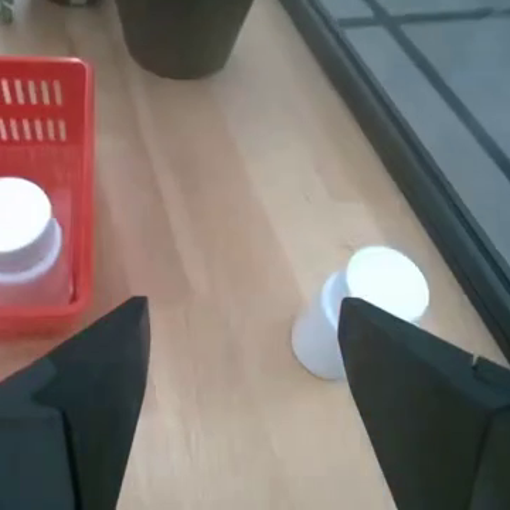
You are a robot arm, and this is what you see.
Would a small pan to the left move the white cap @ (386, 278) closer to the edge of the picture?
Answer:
Yes
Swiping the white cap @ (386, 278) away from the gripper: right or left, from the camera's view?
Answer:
Right
